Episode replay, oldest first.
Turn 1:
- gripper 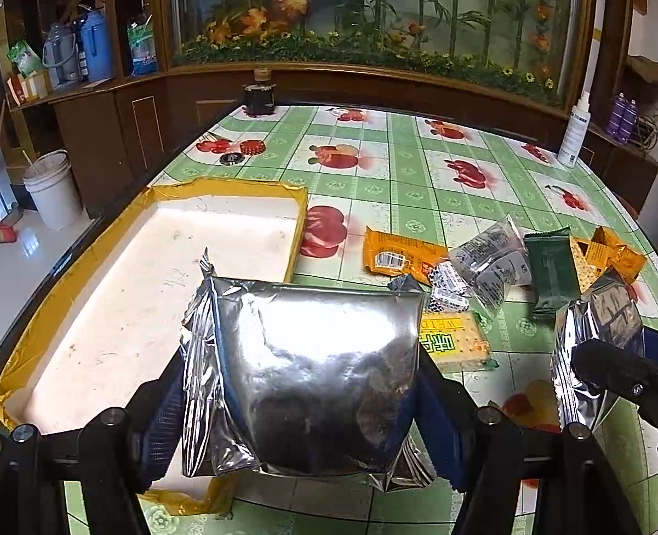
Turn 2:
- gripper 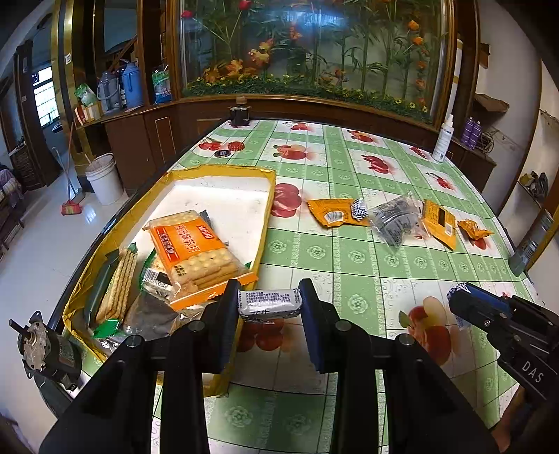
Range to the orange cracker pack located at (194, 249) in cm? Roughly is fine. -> 17 cm
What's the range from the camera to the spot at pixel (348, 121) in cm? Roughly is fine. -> 114 cm
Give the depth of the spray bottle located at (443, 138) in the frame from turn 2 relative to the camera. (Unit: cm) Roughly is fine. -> 47 cm
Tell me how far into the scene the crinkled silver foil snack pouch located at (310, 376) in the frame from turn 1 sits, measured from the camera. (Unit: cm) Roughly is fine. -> 9 cm
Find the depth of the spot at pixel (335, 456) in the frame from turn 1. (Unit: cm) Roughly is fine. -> 9 cm
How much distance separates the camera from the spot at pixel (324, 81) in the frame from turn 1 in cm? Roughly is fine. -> 117 cm
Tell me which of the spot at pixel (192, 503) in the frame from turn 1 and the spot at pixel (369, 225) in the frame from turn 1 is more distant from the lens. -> The spot at pixel (369, 225) in the frame from turn 1
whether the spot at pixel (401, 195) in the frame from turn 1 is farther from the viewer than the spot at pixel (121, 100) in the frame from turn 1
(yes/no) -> No
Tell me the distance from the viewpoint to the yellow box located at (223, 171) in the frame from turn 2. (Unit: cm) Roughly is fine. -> 32 cm
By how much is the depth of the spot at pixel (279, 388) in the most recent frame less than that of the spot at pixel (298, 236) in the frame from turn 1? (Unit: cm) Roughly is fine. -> 12 cm
